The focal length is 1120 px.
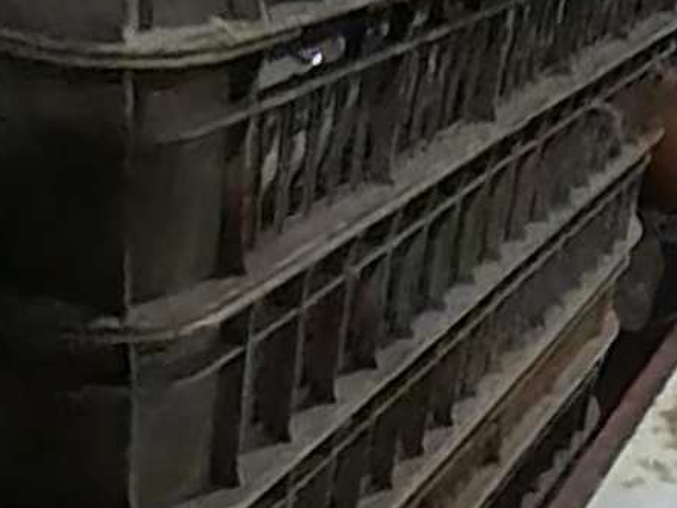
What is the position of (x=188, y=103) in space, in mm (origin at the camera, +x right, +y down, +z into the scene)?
(-42, -42, 318)

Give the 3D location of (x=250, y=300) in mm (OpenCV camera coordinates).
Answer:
(-28, 15, 359)

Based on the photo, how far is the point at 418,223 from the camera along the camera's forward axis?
0.468 meters

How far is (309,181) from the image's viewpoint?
0.406 metres

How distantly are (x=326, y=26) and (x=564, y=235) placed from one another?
346 mm

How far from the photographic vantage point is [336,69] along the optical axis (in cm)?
37.3

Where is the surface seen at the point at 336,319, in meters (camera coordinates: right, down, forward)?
(0.000, 0.025, 0.435)

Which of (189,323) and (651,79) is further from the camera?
(651,79)

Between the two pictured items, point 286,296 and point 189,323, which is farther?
point 286,296

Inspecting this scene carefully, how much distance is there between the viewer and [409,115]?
0.441 metres

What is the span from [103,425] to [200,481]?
0.046m

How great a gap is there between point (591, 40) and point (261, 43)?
1.141ft

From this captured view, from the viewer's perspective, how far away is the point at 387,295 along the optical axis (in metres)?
0.476

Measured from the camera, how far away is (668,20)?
720mm

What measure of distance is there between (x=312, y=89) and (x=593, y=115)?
0.977ft

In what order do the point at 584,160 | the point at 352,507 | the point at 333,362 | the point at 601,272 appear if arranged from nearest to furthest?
the point at 333,362
the point at 352,507
the point at 584,160
the point at 601,272

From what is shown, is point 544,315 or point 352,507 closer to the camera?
point 352,507

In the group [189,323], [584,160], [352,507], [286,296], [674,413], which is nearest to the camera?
[189,323]

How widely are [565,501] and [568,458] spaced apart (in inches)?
2.69

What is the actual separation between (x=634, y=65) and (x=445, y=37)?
284mm

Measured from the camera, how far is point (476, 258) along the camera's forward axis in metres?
0.554

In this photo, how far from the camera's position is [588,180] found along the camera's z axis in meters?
0.671

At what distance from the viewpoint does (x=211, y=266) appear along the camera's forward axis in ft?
1.146
